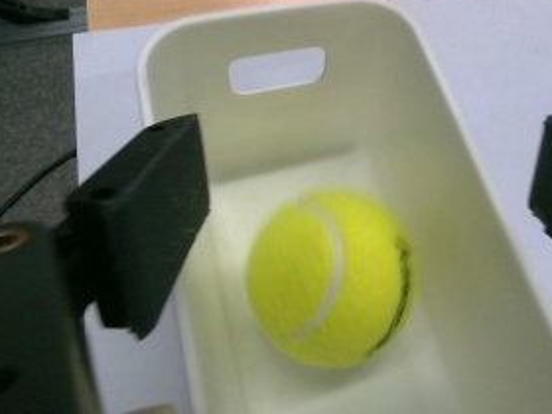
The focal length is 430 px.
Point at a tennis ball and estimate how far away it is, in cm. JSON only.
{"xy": [330, 275], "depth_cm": 14.5}
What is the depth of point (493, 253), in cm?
13.3
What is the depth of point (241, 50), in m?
0.167
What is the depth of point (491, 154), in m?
0.249
